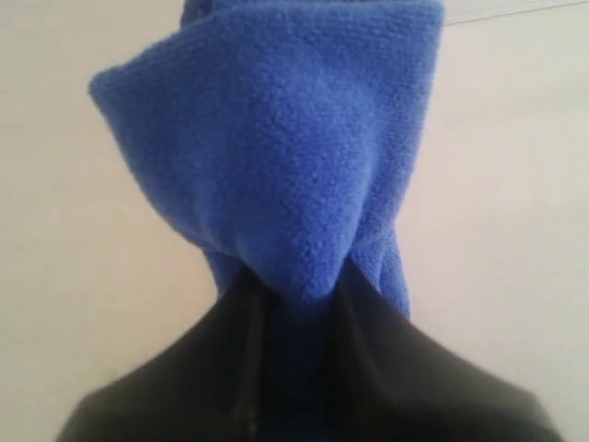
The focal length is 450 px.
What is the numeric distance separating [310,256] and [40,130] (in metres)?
0.205

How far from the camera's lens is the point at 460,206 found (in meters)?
0.257

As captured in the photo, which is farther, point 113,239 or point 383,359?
point 113,239

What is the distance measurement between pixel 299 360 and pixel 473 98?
20.9cm

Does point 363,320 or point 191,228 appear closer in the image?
point 363,320

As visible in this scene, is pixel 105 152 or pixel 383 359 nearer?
pixel 383 359

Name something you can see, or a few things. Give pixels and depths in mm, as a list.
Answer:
- blue cloth (277,157): 92 mm

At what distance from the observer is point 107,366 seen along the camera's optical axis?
0.238 metres

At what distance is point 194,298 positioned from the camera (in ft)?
0.797

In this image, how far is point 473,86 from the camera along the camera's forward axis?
0.261 meters

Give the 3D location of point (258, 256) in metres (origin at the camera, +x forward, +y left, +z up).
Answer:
(0.100, 0.008, -0.012)

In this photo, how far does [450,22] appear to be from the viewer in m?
0.262

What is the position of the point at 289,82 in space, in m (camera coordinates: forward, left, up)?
(0.089, 0.001, 0.023)

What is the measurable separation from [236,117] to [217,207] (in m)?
0.021

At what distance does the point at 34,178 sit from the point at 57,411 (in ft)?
0.396

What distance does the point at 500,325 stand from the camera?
25.6 centimetres

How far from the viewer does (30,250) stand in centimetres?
23.8

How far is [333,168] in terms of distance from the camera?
95 millimetres
